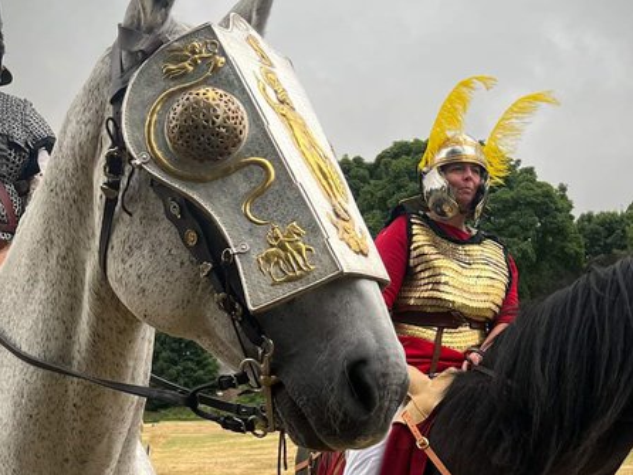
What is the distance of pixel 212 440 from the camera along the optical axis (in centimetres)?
2018

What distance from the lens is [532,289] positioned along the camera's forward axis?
4723mm

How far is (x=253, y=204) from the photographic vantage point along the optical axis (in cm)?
174

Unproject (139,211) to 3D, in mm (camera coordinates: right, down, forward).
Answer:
(-429, -63, 1856)

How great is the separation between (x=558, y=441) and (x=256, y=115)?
8.58 feet

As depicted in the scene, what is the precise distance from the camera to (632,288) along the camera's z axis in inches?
152

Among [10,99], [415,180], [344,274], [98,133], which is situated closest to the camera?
[344,274]

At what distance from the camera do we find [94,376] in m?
2.05

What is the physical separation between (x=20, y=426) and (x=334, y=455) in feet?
9.33

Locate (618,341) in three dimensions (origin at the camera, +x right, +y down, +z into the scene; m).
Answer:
(1.49, 0.51, 3.69)

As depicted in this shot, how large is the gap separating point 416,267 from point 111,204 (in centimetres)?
307

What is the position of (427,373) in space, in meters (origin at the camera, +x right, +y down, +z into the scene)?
(0.68, 0.83, 4.61)

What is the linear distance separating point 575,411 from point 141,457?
6.95ft

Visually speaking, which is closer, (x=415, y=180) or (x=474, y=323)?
(x=474, y=323)

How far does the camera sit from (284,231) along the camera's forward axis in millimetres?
1683

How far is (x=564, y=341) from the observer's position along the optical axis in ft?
12.6

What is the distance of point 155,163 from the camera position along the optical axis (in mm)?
1795

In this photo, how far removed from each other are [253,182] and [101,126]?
56 centimetres

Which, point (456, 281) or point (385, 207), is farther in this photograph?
point (385, 207)

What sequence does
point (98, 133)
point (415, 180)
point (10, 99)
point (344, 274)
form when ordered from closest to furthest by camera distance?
point (344, 274)
point (98, 133)
point (10, 99)
point (415, 180)

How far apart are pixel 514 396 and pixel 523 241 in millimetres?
23252

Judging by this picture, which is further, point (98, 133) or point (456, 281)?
point (456, 281)

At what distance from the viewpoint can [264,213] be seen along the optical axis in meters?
1.72
